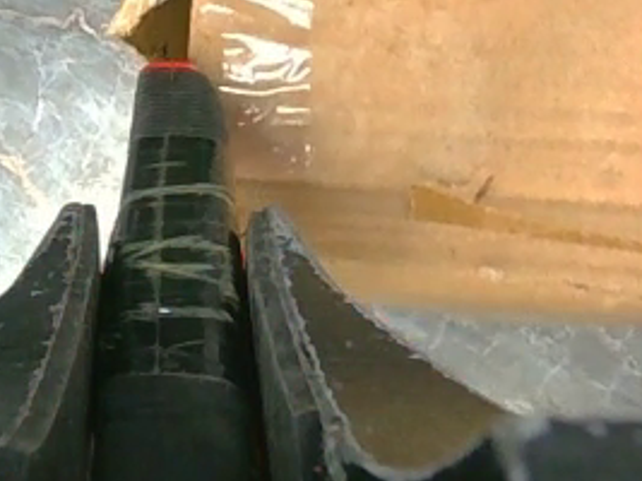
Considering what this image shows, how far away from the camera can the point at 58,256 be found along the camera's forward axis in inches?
4.72

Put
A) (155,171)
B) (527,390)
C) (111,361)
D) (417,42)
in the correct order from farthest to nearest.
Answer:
(527,390)
(417,42)
(155,171)
(111,361)

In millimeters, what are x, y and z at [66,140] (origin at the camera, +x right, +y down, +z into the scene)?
(-104, -40, 413)

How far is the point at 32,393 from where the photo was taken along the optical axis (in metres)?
0.083

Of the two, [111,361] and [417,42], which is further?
[417,42]

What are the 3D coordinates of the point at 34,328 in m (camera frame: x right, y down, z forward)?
(-0.027, 0.008, 0.097)

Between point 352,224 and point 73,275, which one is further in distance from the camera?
point 352,224

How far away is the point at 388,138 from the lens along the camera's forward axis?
0.213m

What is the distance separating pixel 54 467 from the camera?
0.082m

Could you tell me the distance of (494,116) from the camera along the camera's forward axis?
209mm

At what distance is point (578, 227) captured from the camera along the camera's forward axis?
209 mm

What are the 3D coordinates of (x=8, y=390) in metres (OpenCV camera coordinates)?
(-0.025, 0.012, 0.083)

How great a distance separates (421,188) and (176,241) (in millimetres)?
87

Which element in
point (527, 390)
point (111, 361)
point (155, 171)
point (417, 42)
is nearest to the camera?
point (111, 361)

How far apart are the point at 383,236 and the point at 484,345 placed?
190 millimetres

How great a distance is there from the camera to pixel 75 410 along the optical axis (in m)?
0.096

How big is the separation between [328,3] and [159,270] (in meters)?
0.102

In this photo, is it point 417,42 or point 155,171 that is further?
point 417,42

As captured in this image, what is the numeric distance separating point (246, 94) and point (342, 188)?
0.028 m

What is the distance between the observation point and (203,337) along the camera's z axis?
0.121 metres

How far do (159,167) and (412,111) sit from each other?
75mm

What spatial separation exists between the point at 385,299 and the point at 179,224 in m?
0.087

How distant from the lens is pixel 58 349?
0.304ft
